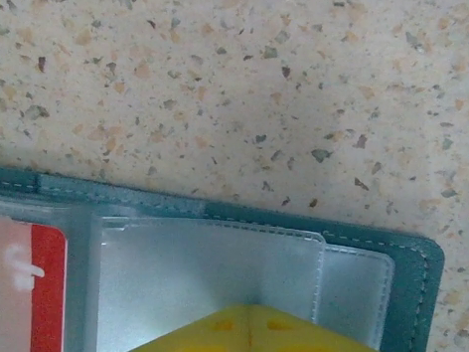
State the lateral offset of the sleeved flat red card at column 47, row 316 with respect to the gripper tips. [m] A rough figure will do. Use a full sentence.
Laterally, the sleeved flat red card at column 47, row 316 lies away from the gripper tips by 0.05 metres to the left.
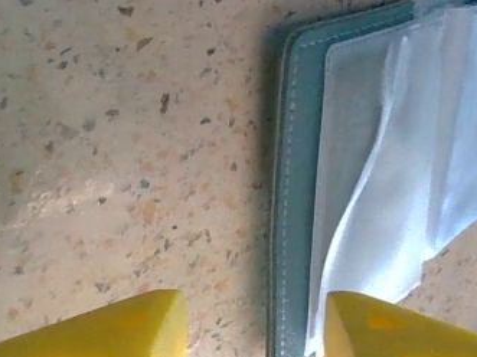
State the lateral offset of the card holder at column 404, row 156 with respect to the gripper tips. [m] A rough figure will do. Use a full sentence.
Laterally, the card holder at column 404, row 156 lies away from the gripper tips by 0.05 metres to the right.
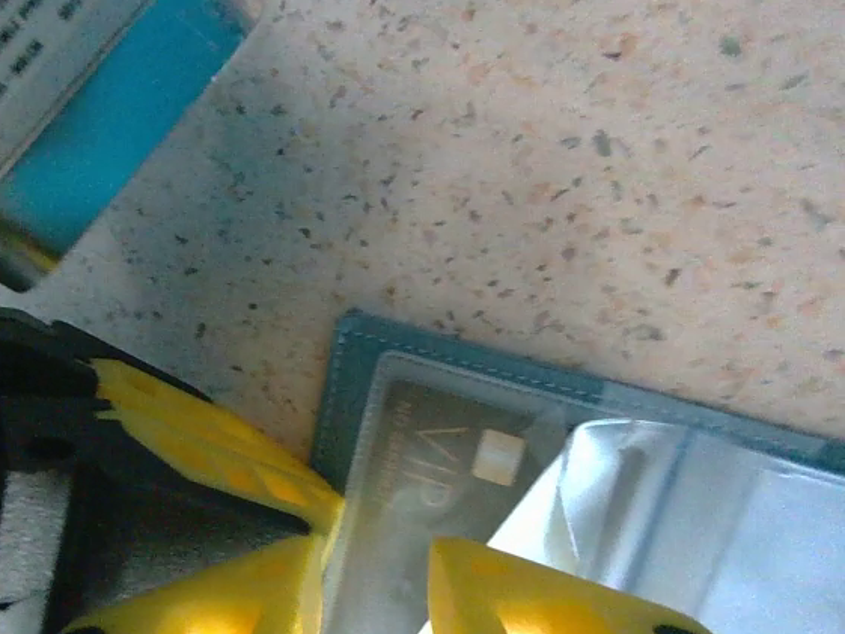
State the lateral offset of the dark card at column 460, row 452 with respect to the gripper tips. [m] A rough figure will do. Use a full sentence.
Laterally, the dark card at column 460, row 452 lies away from the gripper tips by 0.02 metres to the right.
